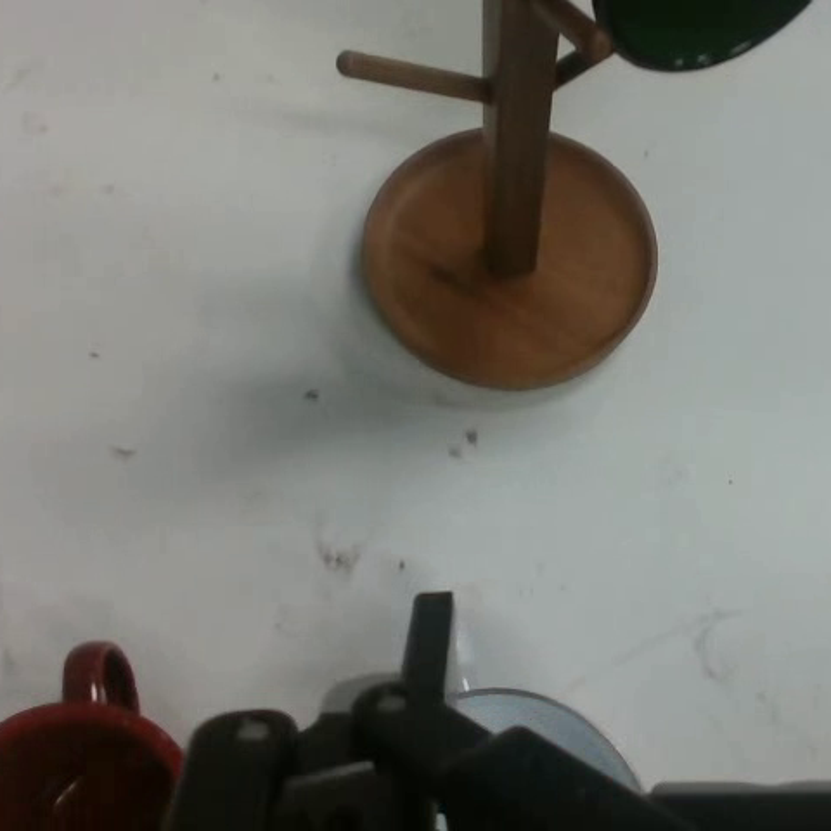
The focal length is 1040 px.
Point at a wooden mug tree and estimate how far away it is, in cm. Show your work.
Position in the image: (513, 241)
Opposite edges: (366, 225), (617, 171)
Span in the image = sqrt((617 - 366)^2 + (225 - 171)^2) = 257 px
Actual span ≈ 13.5 cm
Depth = focal length * actual span / span in the image = 1040 * 13.5 / 257 = 54.6 cm
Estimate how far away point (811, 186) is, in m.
0.571
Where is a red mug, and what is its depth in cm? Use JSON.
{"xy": [77, 762], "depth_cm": 41.2}
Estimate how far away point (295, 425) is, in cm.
50.8
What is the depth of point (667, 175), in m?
0.570
